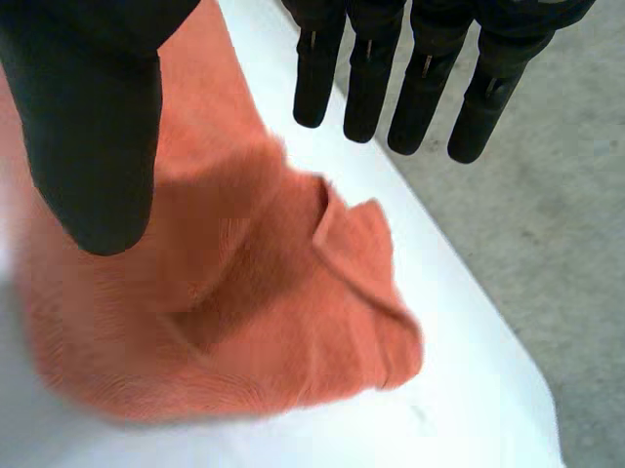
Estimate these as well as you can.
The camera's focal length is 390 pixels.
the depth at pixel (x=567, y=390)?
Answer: Pixel (x=567, y=390) sits about 622 millimeters away.
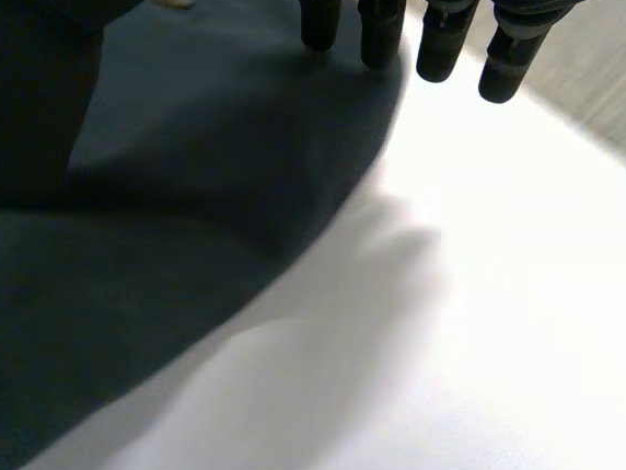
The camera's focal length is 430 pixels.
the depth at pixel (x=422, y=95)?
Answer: Pixel (x=422, y=95) sits about 381 millimeters away.
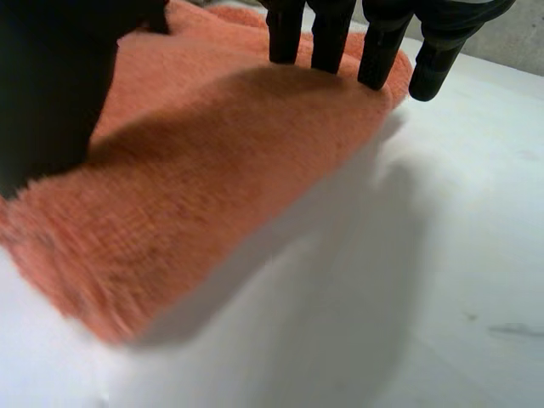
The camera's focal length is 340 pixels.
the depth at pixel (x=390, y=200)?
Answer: Pixel (x=390, y=200) sits about 166 millimeters away.
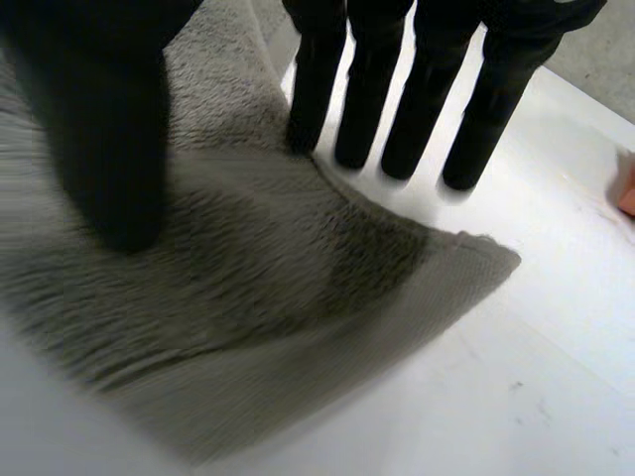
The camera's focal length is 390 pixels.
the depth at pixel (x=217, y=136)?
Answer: Pixel (x=217, y=136) sits about 156 millimeters away.
